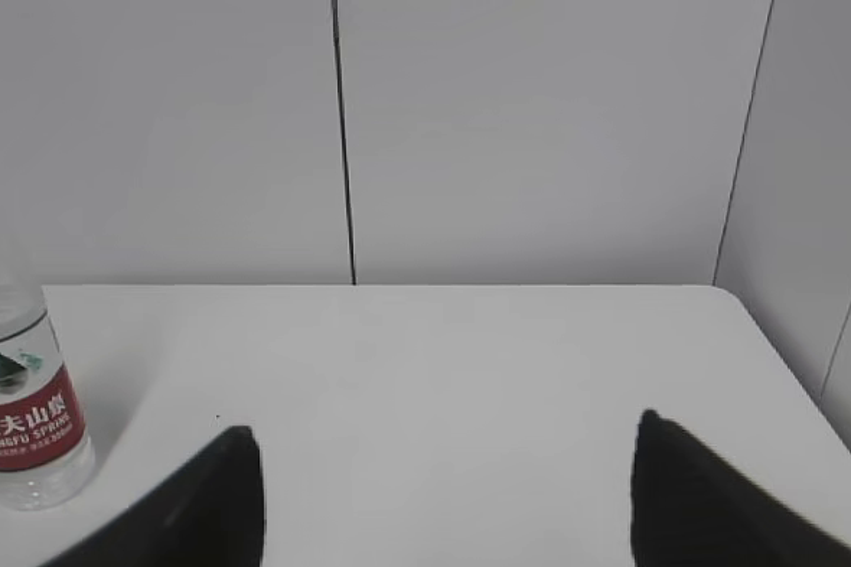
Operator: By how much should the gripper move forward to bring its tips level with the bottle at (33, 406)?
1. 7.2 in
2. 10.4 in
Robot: 2
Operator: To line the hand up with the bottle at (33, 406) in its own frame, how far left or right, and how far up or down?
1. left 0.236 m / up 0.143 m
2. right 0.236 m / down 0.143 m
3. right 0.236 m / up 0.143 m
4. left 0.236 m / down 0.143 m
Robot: 4
